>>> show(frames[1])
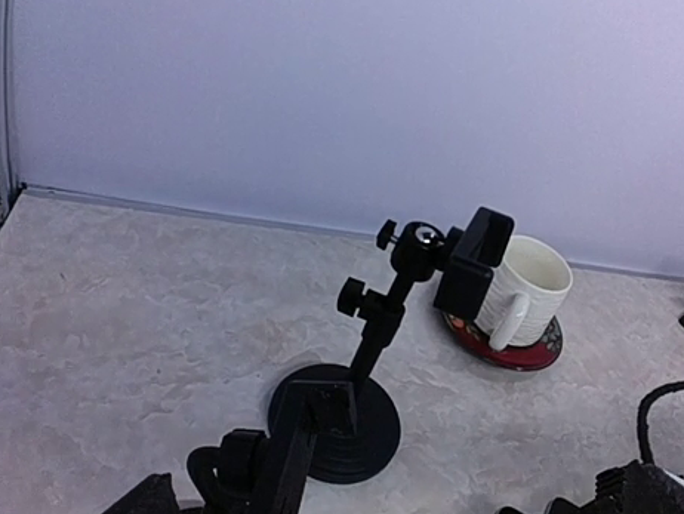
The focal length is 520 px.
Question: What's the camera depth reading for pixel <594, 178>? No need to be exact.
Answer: Estimated at 65 centimetres.

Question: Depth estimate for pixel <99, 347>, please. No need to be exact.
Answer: Around 42 centimetres.

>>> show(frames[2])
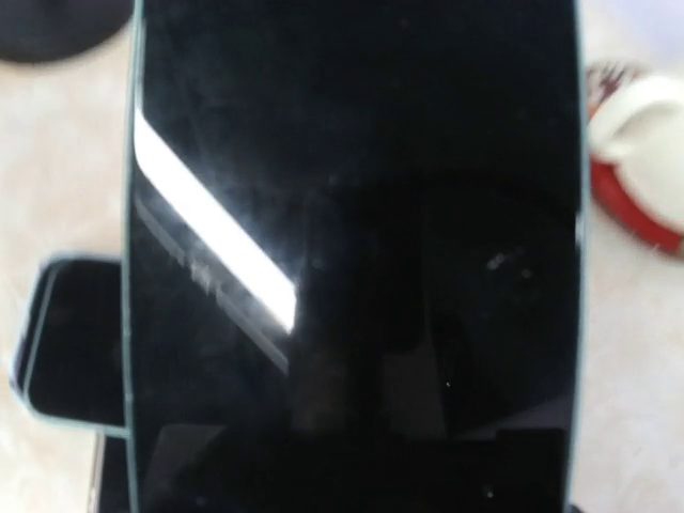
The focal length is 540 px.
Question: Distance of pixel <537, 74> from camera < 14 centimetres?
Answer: Yes.

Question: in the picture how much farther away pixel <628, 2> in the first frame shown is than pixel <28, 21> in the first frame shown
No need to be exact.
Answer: 7 centimetres behind.

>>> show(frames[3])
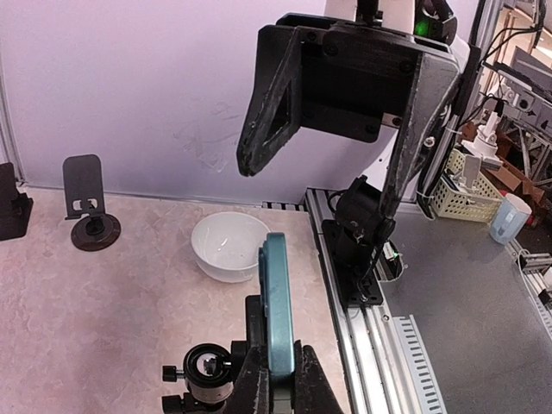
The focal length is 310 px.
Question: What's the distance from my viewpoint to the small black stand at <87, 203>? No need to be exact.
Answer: 42 centimetres from the camera.

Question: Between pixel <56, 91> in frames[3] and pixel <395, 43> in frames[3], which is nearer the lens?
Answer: That's pixel <395, 43> in frames[3].

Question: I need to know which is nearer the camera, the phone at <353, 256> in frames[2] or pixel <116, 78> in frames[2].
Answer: Closer: the phone at <353, 256> in frames[2]

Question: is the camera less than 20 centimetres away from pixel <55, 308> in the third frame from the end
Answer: No.

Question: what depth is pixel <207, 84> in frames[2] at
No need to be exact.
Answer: It's roughly 7 centimetres from the lens.

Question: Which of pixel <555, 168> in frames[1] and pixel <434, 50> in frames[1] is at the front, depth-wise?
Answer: The nearer one is pixel <434, 50> in frames[1].

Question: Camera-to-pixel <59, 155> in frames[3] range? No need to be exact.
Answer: Close to 57 centimetres.

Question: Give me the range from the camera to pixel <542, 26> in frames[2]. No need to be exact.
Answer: 8 centimetres or so.

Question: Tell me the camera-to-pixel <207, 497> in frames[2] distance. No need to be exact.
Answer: Around 8 centimetres.

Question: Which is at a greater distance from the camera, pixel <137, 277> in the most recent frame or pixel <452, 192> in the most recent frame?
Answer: That would be pixel <452, 192> in the most recent frame.

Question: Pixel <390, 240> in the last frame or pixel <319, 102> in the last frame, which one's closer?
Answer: The nearer one is pixel <319, 102> in the last frame.

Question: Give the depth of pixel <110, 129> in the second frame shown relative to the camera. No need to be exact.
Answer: Pixel <110, 129> in the second frame shown sits about 29 centimetres away.

